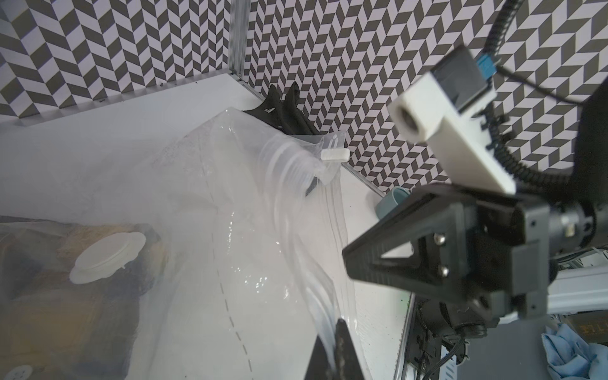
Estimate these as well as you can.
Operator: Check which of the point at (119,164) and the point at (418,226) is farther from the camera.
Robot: the point at (119,164)
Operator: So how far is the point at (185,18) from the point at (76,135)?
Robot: about 307 millimetres
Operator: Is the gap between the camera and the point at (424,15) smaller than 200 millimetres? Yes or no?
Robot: no
